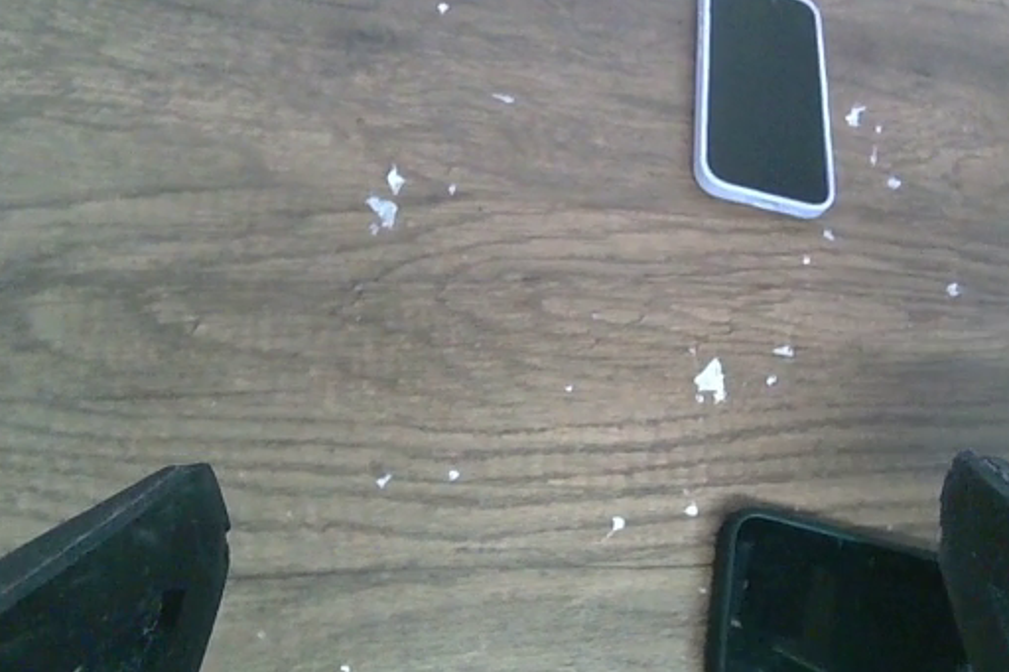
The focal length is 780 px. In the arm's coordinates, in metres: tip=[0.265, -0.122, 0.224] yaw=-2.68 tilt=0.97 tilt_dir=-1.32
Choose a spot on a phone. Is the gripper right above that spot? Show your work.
Phone: pixel (763, 131)
Spot straight below the gripper: (408, 599)
Error right in the picture ≈ 0.161 m
Error up in the picture ≈ 0.223 m
Picture right, in the arm's axes = (cos(yaw), sin(yaw)) = (cos(-2.68), sin(-2.68)) = (-0.895, -0.445)
Picture up, in the arm's axes = (-sin(yaw), cos(yaw)) = (0.445, -0.895)
Move = error right · picture right + error up · picture up = 0.161 · (-0.895, -0.445) + 0.223 · (0.445, -0.895) = (-0.045, -0.271) m
New position = tip + move = (0.265, -0.122) + (-0.045, -0.271) = (0.220, -0.393) m
Length of the move = √((-0.045)² + (-0.271)²) = 0.275 m
Lined up (within 0.02 m)? 0.275 ≥ 0.02, so no
